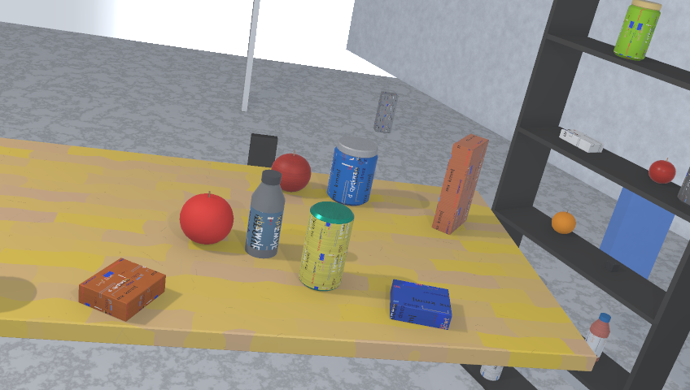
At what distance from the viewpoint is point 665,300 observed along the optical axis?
5.261ft

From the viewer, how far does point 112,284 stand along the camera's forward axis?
87.1 centimetres

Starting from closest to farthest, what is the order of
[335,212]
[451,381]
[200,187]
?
[335,212], [200,187], [451,381]

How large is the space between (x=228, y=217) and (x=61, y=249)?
0.806 ft

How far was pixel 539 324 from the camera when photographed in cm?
102.1

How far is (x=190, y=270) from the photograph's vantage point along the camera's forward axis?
3.240 ft

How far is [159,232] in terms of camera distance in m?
1.070

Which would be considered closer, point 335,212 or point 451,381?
point 335,212

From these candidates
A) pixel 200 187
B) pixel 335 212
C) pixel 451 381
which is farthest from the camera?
pixel 451 381

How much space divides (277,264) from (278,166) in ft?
0.892

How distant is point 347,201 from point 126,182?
1.337 feet

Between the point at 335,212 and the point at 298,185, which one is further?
the point at 298,185

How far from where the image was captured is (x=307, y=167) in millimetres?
1273

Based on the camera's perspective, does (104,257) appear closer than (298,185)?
Yes

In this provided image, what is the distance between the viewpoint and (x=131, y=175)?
1.242 m

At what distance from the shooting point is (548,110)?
200.1 cm

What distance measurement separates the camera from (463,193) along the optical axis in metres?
1.227

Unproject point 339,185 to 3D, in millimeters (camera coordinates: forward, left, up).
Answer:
(1271, 10, 18)

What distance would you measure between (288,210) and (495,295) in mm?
400

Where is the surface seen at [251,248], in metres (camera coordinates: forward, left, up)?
(1.051, 0.148, -0.084)

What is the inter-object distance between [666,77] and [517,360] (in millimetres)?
942

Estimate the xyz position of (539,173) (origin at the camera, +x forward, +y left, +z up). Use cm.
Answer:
(210.9, -61.3, 6.8)

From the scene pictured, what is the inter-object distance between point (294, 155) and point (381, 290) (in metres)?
0.367
